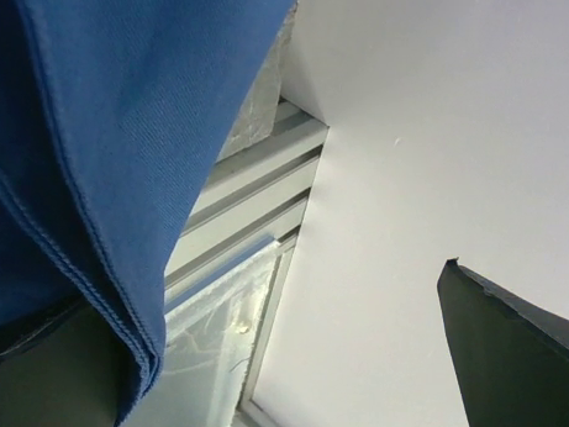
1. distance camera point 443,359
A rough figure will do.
about 30cm
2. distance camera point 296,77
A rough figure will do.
about 27cm
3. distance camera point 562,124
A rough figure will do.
about 21cm
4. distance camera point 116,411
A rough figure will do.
about 13cm
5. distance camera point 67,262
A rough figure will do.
about 13cm
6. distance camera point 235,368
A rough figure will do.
about 37cm
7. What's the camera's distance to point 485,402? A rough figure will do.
about 11cm
